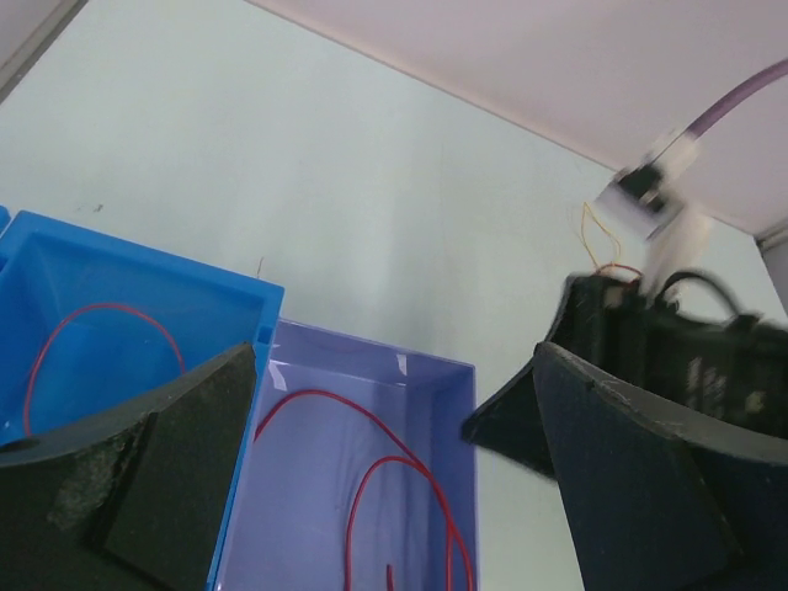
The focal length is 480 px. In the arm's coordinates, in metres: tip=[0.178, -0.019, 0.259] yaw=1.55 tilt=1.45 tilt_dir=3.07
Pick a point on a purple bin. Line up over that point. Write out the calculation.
Purple bin: pixel (318, 446)
Where the gripper would land: (258, 493)
Error right in the picture ≈ 0.041 m
Error up in the picture ≈ 0.038 m
Picture right, in the arm's axes = (cos(yaw), sin(yaw)) = (cos(1.55), sin(1.55)) = (0.021, 1.000)
Picture up, in the arm's axes = (-sin(yaw), cos(yaw)) = (-1.000, 0.021)
Move = error right · picture right + error up · picture up = 0.041 · (0.021, 1.000) + 0.038 · (-1.000, 0.021) = (-0.037, 0.042) m
New position = tip + move = (0.178, -0.019) + (-0.037, 0.042) = (0.141, 0.023) m
Distance to move = √((-0.037)² + 0.042²) = 0.056 m
Already lined up (within 0.02 m)? 0.056 ≥ 0.02, so no
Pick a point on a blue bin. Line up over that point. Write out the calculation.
Blue bin: pixel (62, 267)
Where the gripper would land: (258, 493)
Error right in the picture ≈ -0.145 m
Error up in the picture ≈ 0.104 m
Picture right, in the arm's axes = (cos(yaw), sin(yaw)) = (cos(1.55), sin(1.55)) = (0.021, 1.000)
Picture up, in the arm's axes = (-sin(yaw), cos(yaw)) = (-1.000, 0.021)
Move = error right · picture right + error up · picture up = -0.145 · (0.021, 1.000) + 0.104 · (-1.000, 0.021) = (-0.107, -0.143) m
New position = tip + move = (0.178, -0.019) + (-0.107, -0.143) = (0.071, -0.162) m
Distance to move = √((-0.107)² + (-0.143)²) = 0.179 m
Already lined up (within 0.02 m)? 0.179 ≥ 0.02, so no
